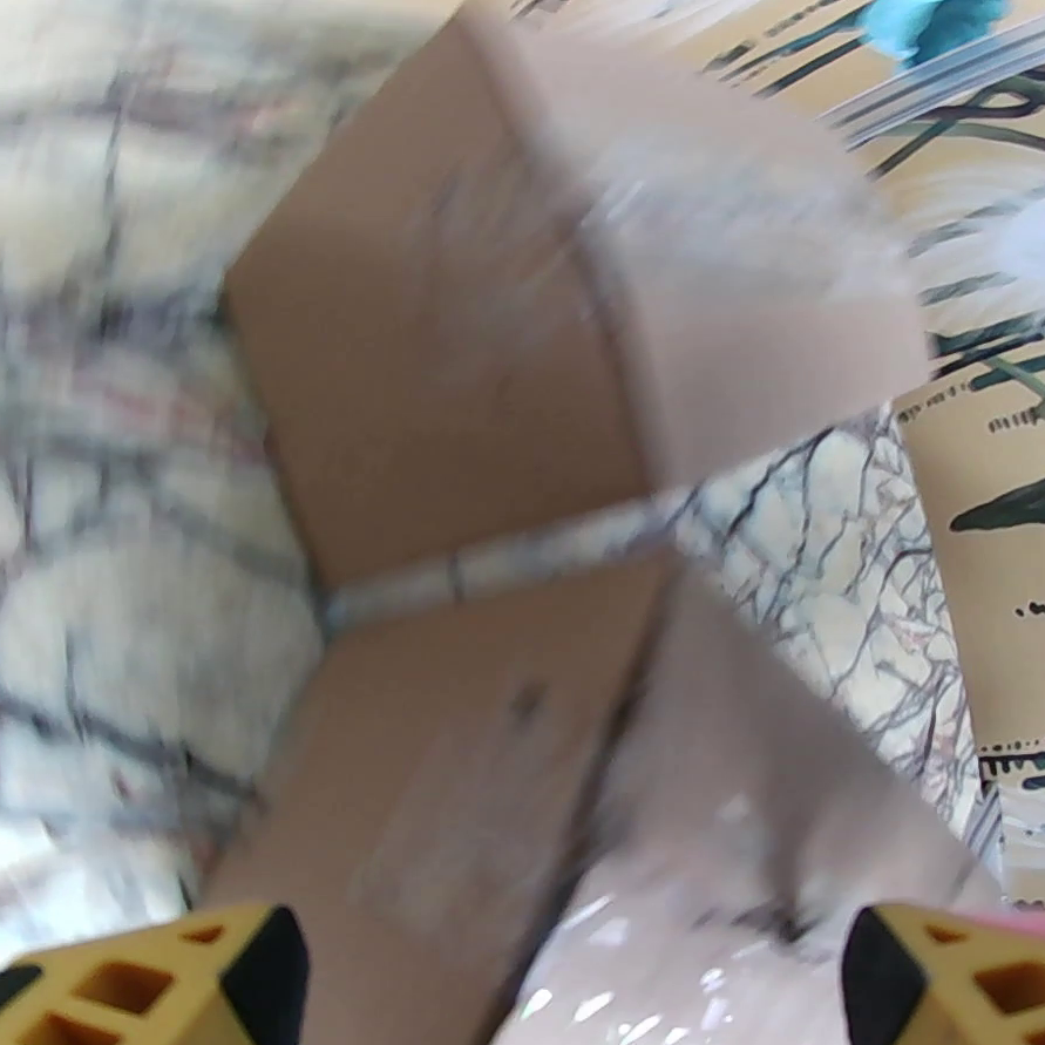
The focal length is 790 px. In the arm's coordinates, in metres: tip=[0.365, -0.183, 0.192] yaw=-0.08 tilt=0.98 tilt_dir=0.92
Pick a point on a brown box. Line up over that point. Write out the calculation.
Brown box: pixel (565, 279)
Spot straight below the gripper: (183, 829)
Gap right in the picture ≈ 0.027 m
Gap up in the picture ≈ 0.124 m
Picture right, in the arm's axes = (cos(yaw), sin(yaw)) = (cos(-0.08), sin(-0.08)) = (0.997, -0.080)
Picture up, in the arm's axes = (-sin(yaw), cos(yaw)) = (0.080, 0.997)
Move = gap right × picture right + gap up × picture up = 0.027 × (0.997, -0.080) + 0.124 × (0.080, 0.997) = (0.037, 0.121) m
Goal = tip + move = (0.365, -0.183) + (0.037, 0.121) = (0.402, -0.062) m
Length of the move = √(0.037² + 0.121²) = 0.127 m
Lined up before the move (within 0.02 m)? 0.127 ≥ 0.02, so no
